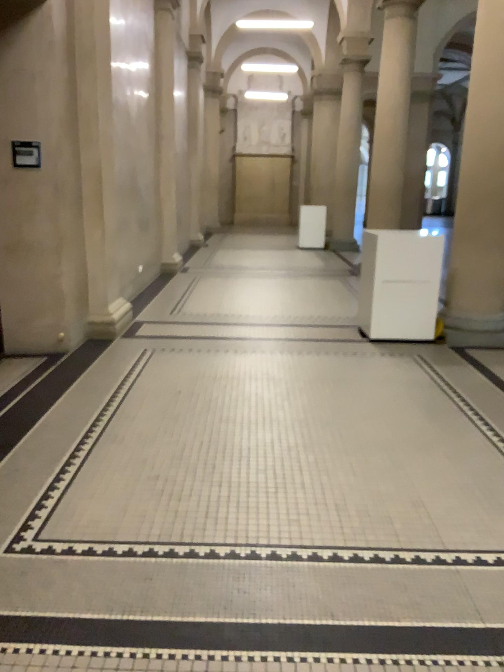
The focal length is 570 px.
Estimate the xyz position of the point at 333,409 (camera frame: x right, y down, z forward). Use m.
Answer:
(0.52, 0.49, 3.64)

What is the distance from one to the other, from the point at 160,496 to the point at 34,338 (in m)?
2.66

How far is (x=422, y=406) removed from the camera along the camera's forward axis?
372 centimetres

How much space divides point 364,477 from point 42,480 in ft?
5.10

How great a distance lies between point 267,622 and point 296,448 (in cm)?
129

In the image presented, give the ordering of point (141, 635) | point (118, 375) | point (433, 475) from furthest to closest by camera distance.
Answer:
point (118, 375) → point (433, 475) → point (141, 635)

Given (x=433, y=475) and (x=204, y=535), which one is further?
(x=433, y=475)

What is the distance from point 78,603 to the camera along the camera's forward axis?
192 centimetres

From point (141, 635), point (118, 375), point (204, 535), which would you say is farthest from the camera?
point (118, 375)

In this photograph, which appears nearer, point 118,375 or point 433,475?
point 433,475

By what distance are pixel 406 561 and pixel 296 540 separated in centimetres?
43

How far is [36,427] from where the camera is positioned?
3.30 meters

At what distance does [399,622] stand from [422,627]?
8 cm

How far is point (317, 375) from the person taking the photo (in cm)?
429

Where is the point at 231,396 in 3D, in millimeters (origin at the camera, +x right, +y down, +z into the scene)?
(-149, 421, 3822)

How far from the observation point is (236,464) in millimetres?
2898

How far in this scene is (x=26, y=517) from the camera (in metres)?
2.39

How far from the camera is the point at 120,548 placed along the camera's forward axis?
7.25ft

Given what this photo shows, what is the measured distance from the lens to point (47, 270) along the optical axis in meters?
4.62

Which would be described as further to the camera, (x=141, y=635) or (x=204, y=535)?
(x=204, y=535)

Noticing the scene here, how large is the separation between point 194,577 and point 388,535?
2.68ft

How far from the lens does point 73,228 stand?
15.4 feet

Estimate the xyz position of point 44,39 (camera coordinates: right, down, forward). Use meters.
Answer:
(-1.55, -2.20, 4.23)
